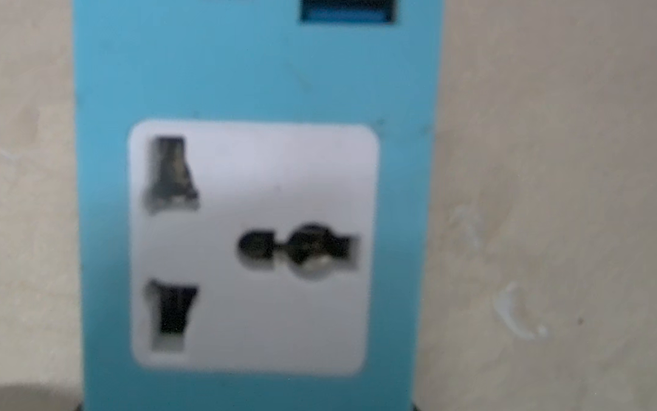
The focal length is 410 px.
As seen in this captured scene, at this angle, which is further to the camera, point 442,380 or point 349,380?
point 442,380

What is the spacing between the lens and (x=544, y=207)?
11.4cm

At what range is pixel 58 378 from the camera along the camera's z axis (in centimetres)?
9.6

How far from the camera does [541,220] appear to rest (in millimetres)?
114

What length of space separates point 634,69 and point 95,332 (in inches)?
5.26

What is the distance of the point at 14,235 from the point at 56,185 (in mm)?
16

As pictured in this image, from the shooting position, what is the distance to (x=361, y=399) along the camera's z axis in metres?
0.069

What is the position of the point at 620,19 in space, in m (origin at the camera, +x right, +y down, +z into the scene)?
(0.071, -0.044, 0.115)

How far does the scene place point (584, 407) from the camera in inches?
4.66

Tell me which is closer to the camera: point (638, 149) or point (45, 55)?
point (45, 55)

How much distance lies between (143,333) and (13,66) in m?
0.079

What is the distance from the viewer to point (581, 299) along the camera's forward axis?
0.384 feet

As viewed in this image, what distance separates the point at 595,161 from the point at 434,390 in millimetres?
66

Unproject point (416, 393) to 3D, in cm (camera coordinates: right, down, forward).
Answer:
(1.9, 4.1, 11.1)

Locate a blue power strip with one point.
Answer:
(238, 76)

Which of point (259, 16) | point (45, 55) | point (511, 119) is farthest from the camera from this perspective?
point (511, 119)

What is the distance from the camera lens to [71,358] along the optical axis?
0.315 ft

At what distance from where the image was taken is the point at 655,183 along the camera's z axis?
11.9 cm
